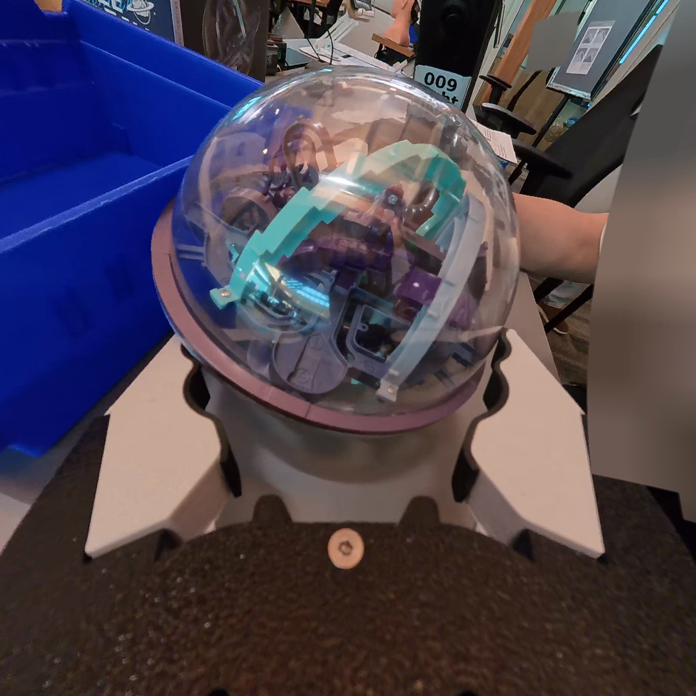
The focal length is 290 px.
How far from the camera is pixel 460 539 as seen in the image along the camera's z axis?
5.1 cm

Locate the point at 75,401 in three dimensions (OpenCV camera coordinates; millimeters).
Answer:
(-126, 25, 135)

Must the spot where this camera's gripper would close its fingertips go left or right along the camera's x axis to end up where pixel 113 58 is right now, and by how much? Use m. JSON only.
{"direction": "left", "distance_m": 0.198}

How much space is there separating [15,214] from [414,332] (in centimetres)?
30.0

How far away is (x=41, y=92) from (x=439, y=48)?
0.30 meters

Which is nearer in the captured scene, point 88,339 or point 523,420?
point 523,420

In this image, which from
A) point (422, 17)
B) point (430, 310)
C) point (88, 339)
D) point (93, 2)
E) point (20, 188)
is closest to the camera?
point (430, 310)

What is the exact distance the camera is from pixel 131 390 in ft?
0.29

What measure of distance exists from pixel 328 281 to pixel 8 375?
11.1cm

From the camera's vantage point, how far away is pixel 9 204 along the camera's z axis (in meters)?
0.21

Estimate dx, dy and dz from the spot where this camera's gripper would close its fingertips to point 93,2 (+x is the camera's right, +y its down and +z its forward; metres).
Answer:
(-0.279, -0.363, 0.167)

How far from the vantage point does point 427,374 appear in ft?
0.34

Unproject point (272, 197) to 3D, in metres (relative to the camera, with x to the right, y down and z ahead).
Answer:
(-0.025, -0.050, 0.097)

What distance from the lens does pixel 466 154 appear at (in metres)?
0.11

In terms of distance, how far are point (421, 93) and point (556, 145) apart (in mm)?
1463

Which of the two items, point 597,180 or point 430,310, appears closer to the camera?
point 430,310

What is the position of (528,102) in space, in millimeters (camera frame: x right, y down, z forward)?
(2256, -3062, 3646)

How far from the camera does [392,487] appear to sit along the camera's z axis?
0.559 feet

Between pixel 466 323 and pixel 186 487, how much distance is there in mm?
95

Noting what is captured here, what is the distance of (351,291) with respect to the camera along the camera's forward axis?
9.4 cm

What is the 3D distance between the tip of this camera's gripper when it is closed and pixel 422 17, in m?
0.20

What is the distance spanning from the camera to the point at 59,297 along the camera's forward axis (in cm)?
10.1

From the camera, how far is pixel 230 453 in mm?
75

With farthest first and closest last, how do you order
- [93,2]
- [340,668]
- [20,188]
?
[93,2] > [20,188] > [340,668]

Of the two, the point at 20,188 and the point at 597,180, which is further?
the point at 597,180

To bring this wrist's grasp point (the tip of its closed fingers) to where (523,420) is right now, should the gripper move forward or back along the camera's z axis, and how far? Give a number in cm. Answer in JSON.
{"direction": "back", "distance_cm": 7.3}

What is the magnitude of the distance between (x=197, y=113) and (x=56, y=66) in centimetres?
10.5
